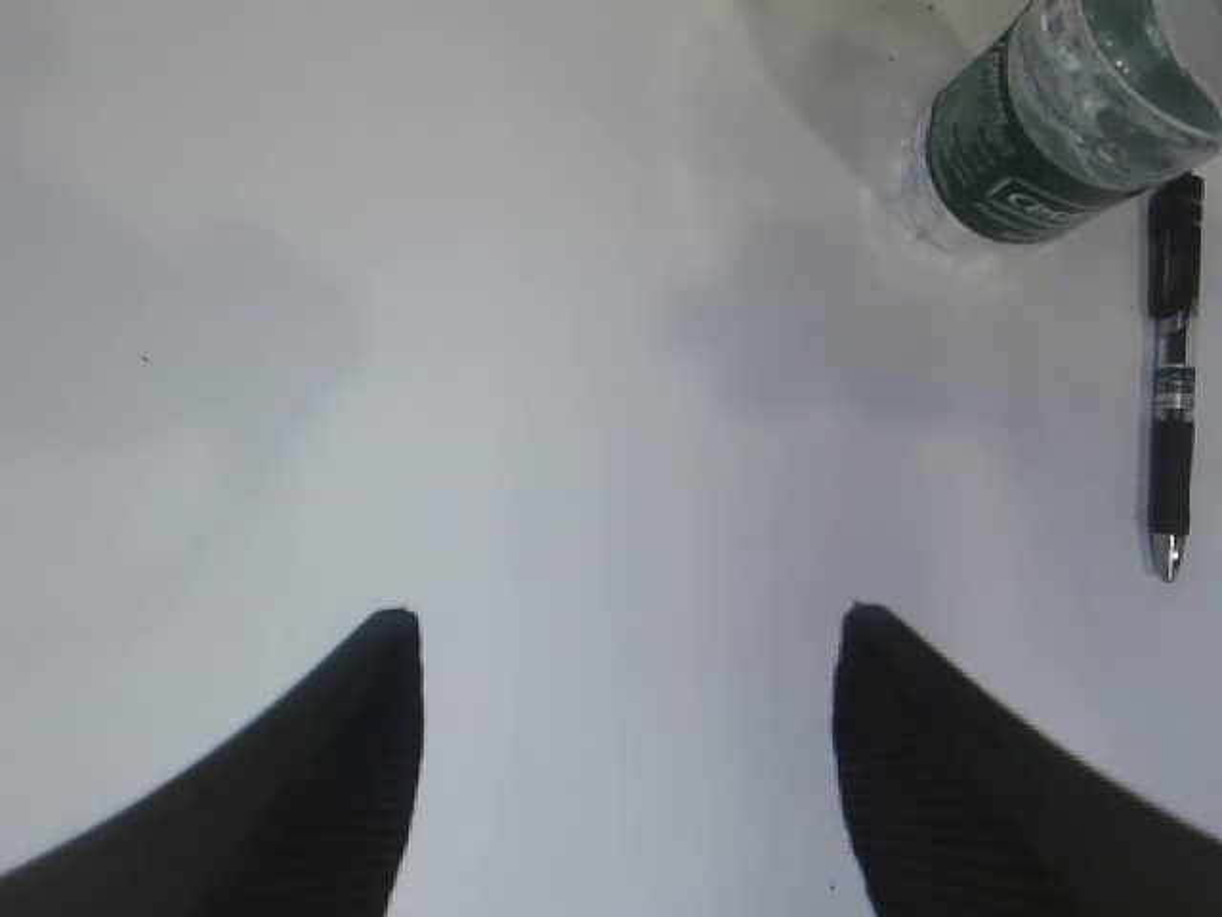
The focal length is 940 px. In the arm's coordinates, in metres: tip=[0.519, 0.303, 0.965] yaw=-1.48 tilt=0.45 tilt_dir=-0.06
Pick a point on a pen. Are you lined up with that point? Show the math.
Pen: at (1177, 201)
Spot straight below the gripper: (576, 566)
Offset right in the image ≈ 0.203 m
Offset up in the image ≈ 0.126 m
Image right, in the arm's axes = (cos(yaw), sin(yaw)) = (cos(-1.48), sin(-1.48)) = (0.091, -0.996)
Image up, in the arm's axes = (-sin(yaw), cos(yaw)) = (0.996, 0.091)
Move = offset right * image right + offset up * image up = 0.203 * (0.091, -0.996) + 0.126 * (0.996, 0.091) = (0.144, -0.191) m
Target = tip + move = (0.519, 0.303) + (0.144, -0.191) = (0.663, 0.112) m
Length of the move = sqrt(0.144^2 + (-0.191)^2) = 0.239 m
Lined up (within 0.02 m)? 0.239 >= 0.02, so no
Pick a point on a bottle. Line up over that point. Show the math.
Bottle: at (1089, 106)
Spot straight below the gripper: (576, 566)
Offset right in the image ≈ 0.117 m
Offset up in the image ≈ 0.118 m
Image right, in the arm's axes = (cos(yaw), sin(yaw)) = (cos(-1.48), sin(-1.48)) = (0.091, -0.996)
Image up, in the arm's axes = (-sin(yaw), cos(yaw)) = (0.996, 0.091)
Move = offset right * image right + offset up * image up = 0.117 * (0.091, -0.996) + 0.118 * (0.996, 0.091) = (0.128, -0.106) m
Target = tip + move = (0.519, 0.303) + (0.128, -0.106) = (0.647, 0.197) m
Length of the move = sqrt(0.128^2 + (-0.106)^2) = 0.166 m
Lined up before moving (within 0.02 m)? 0.166 >= 0.02, so no
